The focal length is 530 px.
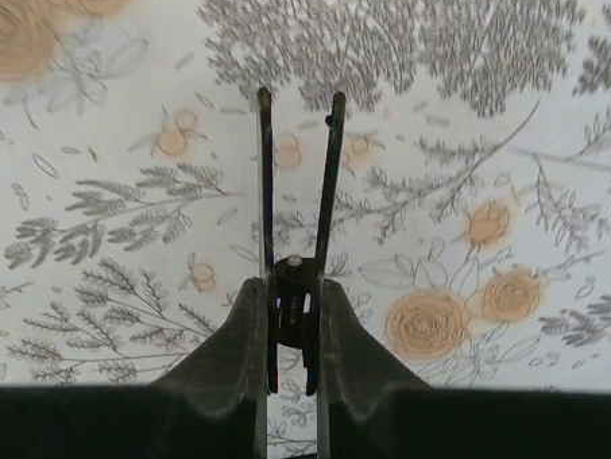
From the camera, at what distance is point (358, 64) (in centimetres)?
20.8

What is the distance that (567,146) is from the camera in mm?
221

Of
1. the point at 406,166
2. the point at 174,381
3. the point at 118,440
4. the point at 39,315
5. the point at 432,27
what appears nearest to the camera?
the point at 118,440

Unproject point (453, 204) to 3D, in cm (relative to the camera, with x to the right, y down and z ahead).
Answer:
(6.4, -1.1, 23.0)

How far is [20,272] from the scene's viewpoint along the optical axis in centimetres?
23.9

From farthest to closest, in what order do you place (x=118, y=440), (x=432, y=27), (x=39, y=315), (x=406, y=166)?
(x=39, y=315)
(x=406, y=166)
(x=432, y=27)
(x=118, y=440)

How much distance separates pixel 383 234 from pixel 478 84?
7.3 cm

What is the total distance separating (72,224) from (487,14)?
192 millimetres

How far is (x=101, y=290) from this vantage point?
24.3 cm

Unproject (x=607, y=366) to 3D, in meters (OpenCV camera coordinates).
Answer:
(0.150, 0.068, 0.262)

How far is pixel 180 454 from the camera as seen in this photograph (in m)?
0.045

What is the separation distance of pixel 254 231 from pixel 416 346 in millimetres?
97

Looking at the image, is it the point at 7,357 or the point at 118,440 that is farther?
the point at 7,357

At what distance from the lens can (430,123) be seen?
0.710ft

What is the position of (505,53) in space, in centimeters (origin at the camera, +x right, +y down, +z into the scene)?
(7.8, -6.9, 20.7)

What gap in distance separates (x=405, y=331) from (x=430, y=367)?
0.025 metres

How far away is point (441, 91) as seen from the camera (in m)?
0.212

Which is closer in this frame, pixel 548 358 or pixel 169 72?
pixel 169 72

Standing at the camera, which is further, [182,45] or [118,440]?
[182,45]

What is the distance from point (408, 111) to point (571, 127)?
69 millimetres

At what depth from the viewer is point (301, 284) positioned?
0.480ft

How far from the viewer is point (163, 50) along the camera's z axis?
205 mm

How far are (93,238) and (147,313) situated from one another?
43mm
